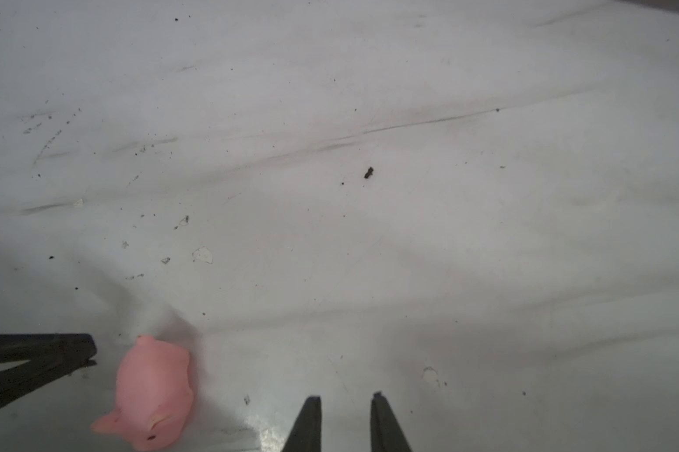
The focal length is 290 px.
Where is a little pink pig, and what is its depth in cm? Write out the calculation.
Location: (153, 398)
Opposite edges: (116, 379), (189, 413)
Size in the image = sqrt((189 - 116)**2 + (413 - 379)**2) = 81 px
Physical size ~ 3.6 cm
Distance from the camera = focal length * physical size / size in the image = 290 * 3.6 / 81 = 12.9 cm
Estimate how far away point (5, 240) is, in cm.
18.7
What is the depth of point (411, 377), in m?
0.144
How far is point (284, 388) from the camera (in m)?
0.149
